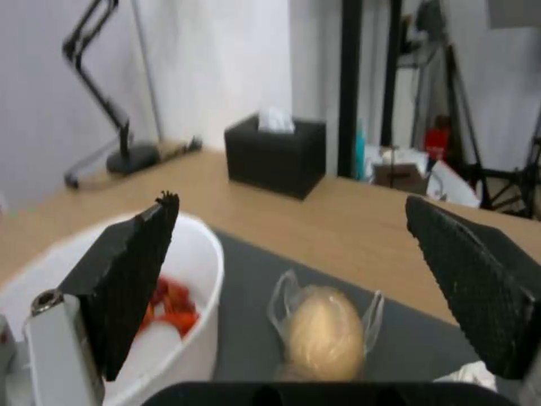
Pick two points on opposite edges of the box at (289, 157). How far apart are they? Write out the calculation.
True span: about 22.2 cm
Edge pixels: (226, 150), (325, 162)
Span in pixels = sqrt((325 - 226)^2 + (162 - 150)^2) = 100 px
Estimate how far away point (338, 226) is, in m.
0.49
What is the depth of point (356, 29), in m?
0.66
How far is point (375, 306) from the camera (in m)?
0.34
